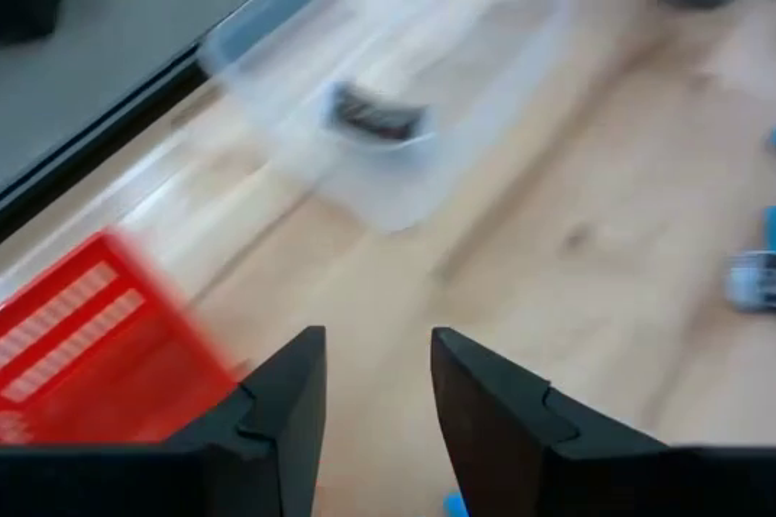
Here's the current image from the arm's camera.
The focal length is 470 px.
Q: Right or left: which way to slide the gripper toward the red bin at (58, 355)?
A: left
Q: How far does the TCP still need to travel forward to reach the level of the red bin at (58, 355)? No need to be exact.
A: 4 in
